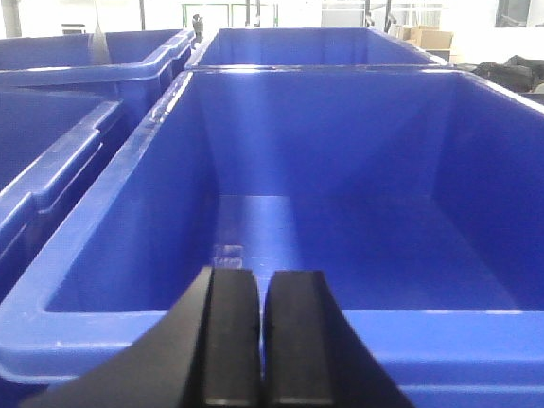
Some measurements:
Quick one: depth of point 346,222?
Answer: 56.5 centimeters
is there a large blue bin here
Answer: Yes
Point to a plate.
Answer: This image doesn't seem to have a plate in it.
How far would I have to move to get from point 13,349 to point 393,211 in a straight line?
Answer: 50.3 centimeters
